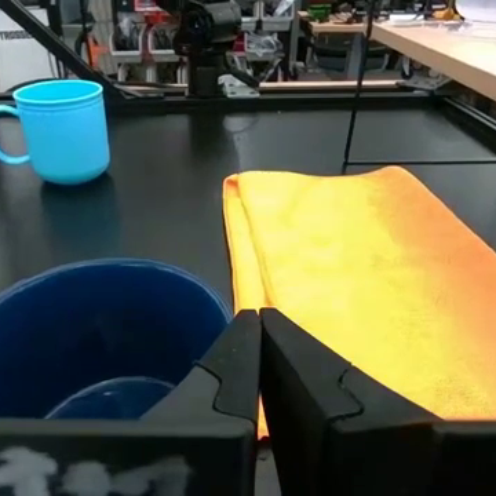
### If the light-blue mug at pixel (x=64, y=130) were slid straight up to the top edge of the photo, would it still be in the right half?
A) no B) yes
A) no

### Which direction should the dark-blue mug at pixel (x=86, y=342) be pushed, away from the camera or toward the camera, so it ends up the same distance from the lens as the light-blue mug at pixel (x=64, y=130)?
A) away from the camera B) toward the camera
A) away from the camera

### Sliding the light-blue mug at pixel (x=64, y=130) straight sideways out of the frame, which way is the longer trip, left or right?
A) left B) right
B) right

